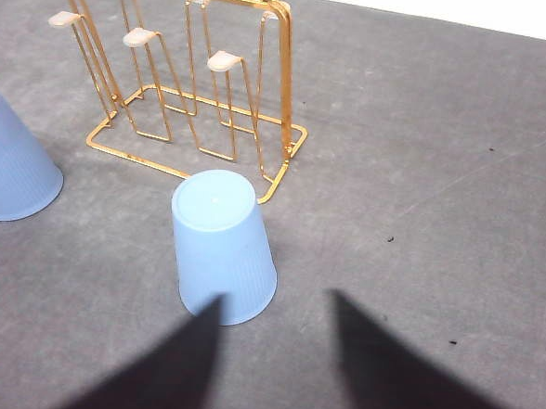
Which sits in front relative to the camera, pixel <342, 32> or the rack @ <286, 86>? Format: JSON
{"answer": "rack @ <286, 86>"}

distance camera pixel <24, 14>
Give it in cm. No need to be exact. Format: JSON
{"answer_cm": 69}

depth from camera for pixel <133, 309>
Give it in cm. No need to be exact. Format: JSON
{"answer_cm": 35}

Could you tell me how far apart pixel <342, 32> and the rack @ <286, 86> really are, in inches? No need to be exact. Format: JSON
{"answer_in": 12}

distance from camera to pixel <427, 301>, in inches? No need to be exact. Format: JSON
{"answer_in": 14}

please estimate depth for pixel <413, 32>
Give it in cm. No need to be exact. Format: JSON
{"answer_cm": 63}

